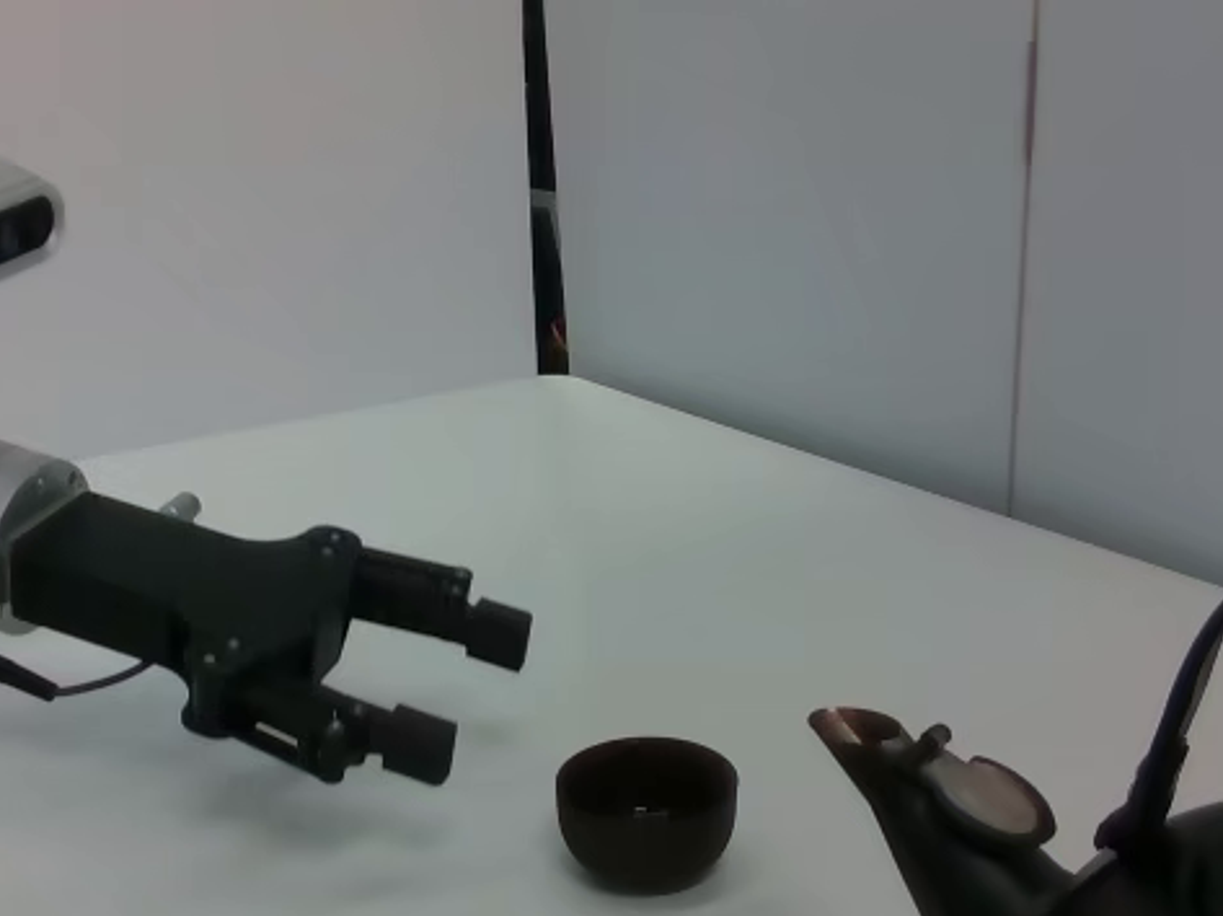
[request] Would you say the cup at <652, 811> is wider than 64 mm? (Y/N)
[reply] N
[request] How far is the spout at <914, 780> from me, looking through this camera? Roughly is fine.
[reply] roughly 312 mm
